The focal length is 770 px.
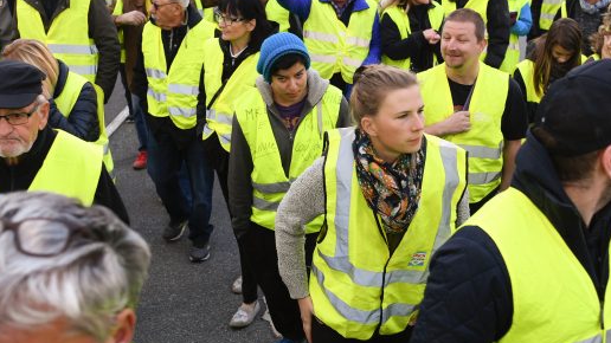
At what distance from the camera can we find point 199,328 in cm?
479

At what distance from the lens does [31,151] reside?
2.95 m

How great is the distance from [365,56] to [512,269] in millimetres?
4454

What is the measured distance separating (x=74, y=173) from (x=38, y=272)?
1.86 m

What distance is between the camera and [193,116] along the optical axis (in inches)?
215

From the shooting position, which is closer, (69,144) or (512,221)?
(512,221)

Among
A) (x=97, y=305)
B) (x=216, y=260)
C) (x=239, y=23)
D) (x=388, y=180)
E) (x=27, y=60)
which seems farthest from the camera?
(x=216, y=260)

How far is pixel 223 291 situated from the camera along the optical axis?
5.23 metres

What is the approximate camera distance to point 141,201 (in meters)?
6.67

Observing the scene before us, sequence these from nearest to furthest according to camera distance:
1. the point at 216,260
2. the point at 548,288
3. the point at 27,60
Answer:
the point at 548,288
the point at 27,60
the point at 216,260

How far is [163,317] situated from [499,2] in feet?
12.4

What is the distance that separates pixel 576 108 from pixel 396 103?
960mm

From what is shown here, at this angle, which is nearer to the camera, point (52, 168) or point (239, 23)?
point (52, 168)

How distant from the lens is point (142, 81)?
6050 mm

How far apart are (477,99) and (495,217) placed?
213 cm

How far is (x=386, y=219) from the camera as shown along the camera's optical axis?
278 centimetres

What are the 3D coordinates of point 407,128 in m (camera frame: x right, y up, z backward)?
(0.37, 0.16, -2.80)

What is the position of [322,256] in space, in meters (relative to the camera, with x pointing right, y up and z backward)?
(0.07, -0.33, -2.98)

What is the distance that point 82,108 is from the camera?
4.12 m

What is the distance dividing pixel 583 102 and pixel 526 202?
0.30 meters

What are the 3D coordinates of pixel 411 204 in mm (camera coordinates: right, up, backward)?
(381, -118, -2780)

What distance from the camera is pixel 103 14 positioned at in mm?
5525
